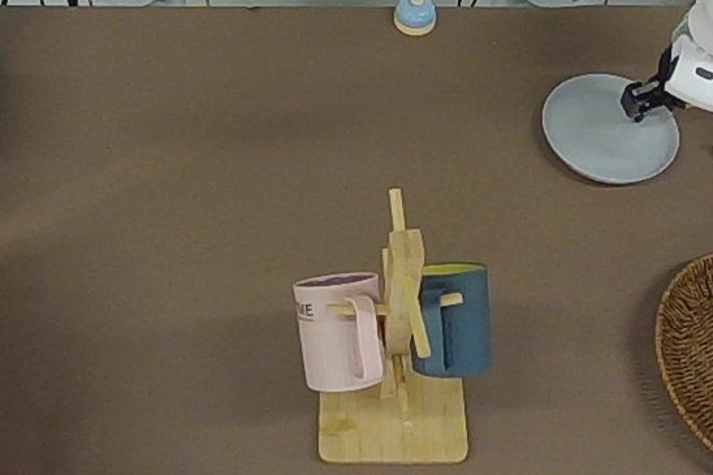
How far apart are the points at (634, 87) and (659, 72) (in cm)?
3.7
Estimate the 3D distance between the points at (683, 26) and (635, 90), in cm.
11.8
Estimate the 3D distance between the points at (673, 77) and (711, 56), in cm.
4.7
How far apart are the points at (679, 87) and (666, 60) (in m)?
0.082
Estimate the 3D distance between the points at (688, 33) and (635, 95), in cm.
12.7
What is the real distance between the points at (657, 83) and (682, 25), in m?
0.107
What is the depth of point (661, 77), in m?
1.019
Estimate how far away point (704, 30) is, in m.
0.907
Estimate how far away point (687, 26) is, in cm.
93.5
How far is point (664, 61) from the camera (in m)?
1.011
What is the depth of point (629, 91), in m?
1.051
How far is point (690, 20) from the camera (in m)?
0.928
